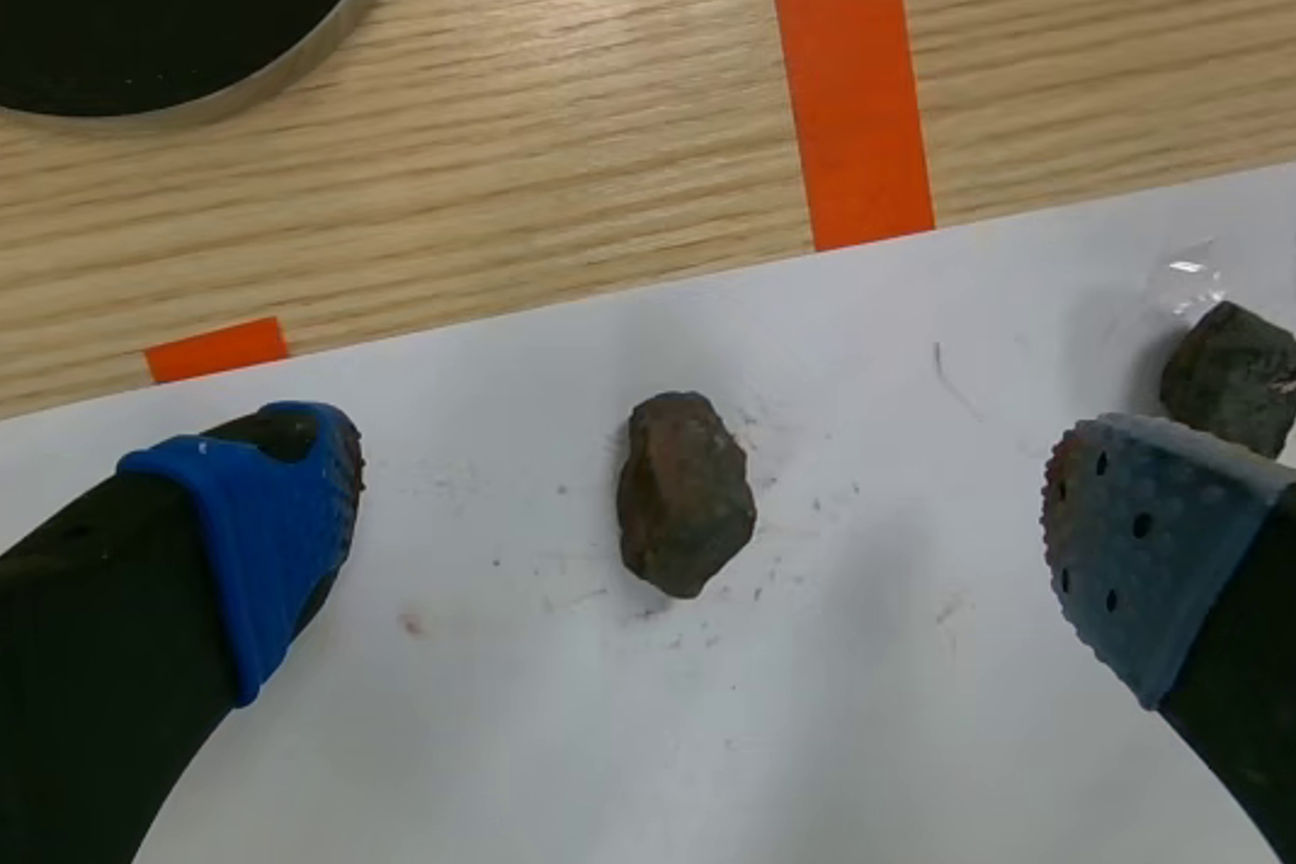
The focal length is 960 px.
Length of the brown mineral at (685, 493) (longest side) (m)? Number only.
0.030
How far into the scene is the darker mineral at (1238, 377), counting from the camera (m)? Number only.
0.141
